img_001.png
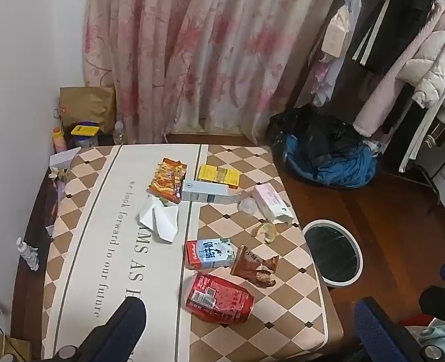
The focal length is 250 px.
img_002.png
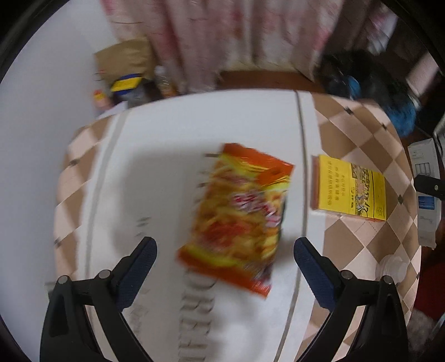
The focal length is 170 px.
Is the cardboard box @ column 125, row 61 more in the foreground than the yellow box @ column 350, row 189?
No.
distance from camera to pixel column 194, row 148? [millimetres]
Somewhere near 157 millimeters.
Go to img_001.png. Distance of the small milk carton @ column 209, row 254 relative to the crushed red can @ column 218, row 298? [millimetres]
It comes to 92 millimeters.
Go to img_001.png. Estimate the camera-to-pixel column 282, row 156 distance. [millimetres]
1255 millimeters, roughly.
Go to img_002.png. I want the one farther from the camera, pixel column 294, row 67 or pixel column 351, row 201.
It would be pixel column 294, row 67.
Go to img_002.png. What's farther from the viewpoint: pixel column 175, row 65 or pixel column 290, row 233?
That would be pixel column 175, row 65.
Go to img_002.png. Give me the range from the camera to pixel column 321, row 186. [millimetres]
I'd estimate 129 millimeters.
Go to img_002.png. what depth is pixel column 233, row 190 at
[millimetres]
Somewhere near 122 millimeters.
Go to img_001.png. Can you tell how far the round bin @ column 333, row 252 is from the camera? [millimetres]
I'd estimate 847 millimeters.
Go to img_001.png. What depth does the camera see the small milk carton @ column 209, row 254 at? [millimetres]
The depth is 442 millimeters.
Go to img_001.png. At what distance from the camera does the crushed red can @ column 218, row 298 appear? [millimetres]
366 millimeters, roughly.
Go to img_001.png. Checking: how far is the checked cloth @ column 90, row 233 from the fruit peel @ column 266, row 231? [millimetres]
About 378 millimeters.
